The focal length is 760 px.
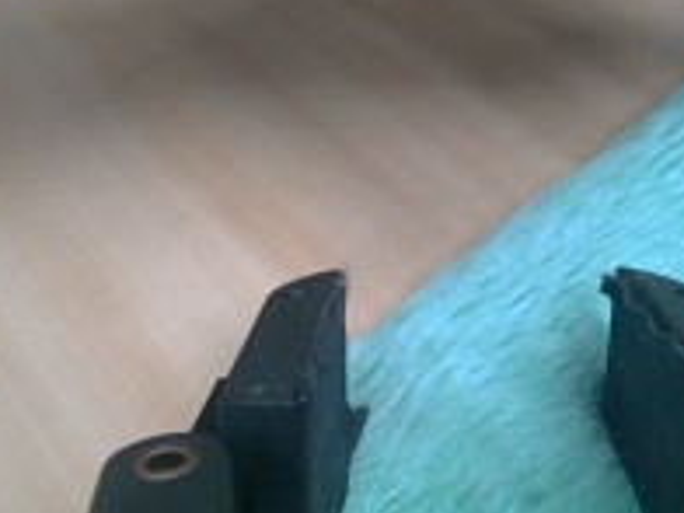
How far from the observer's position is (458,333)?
100 millimetres

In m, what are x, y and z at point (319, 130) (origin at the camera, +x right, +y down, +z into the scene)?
(-0.004, -0.024, 0.147)

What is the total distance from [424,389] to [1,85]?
0.116 m

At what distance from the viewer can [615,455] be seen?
87mm

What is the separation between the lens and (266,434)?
0.070 meters

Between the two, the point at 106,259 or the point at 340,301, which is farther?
the point at 106,259

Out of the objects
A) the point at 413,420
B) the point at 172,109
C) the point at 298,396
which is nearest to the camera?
the point at 298,396

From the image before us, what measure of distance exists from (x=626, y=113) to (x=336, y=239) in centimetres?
6.1

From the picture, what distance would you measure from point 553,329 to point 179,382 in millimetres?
59

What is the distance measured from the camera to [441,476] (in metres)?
0.089

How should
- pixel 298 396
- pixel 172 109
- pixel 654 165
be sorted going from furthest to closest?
pixel 172 109 → pixel 654 165 → pixel 298 396

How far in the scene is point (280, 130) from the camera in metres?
0.148

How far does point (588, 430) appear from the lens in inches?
3.53

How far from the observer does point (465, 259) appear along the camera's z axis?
0.415ft

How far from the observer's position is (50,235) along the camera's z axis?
5.52 inches

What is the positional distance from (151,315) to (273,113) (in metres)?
0.047

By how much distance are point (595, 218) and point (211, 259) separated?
6.5 cm

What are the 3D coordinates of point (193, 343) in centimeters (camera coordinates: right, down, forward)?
(-2.4, 1.4, 12.5)

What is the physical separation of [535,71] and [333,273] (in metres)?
0.076

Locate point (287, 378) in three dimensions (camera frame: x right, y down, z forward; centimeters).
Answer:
(-0.5, 1.2, 7.3)

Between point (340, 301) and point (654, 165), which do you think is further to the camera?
point (654, 165)

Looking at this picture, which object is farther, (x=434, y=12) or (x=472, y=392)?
(x=434, y=12)

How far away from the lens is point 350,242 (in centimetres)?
13.2
